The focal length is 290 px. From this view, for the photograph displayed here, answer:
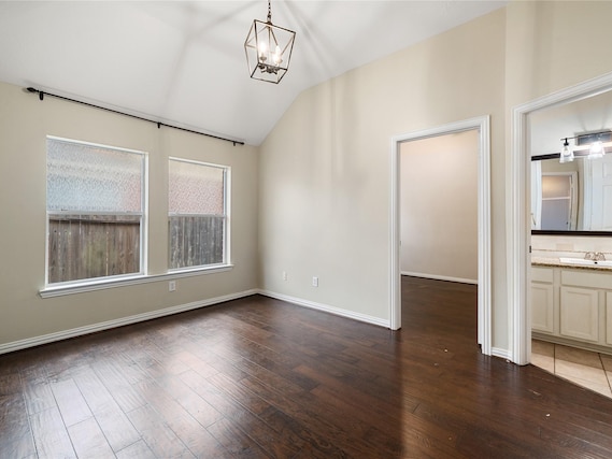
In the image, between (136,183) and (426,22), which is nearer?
(426,22)

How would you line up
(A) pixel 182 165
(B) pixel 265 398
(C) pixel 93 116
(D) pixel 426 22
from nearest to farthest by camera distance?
(B) pixel 265 398
(D) pixel 426 22
(C) pixel 93 116
(A) pixel 182 165

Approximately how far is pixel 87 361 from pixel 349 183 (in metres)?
3.12

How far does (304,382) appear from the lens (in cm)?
216

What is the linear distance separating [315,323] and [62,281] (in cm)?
275

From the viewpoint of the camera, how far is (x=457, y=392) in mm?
1956

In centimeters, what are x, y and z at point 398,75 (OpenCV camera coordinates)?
(102, -168, 309)

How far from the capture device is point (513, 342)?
233 centimetres

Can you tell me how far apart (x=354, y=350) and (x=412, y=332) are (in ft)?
2.66

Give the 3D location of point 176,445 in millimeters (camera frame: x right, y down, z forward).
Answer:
(-686, 1157, 1570)

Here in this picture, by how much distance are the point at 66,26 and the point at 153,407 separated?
314 cm

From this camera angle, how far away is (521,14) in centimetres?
226

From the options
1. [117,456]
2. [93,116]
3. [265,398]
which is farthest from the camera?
[93,116]

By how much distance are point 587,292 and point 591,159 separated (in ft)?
4.99

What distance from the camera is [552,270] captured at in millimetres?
2775

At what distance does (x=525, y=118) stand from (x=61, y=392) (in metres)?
4.08

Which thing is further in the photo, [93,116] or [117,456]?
[93,116]

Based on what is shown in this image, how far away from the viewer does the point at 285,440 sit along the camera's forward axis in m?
1.58

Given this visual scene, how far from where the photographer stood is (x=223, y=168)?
4.46 m

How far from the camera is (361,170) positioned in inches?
134

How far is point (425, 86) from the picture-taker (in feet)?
9.49

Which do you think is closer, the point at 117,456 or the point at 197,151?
the point at 117,456

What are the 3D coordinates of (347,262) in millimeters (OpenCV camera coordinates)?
(535, 417, 3577)
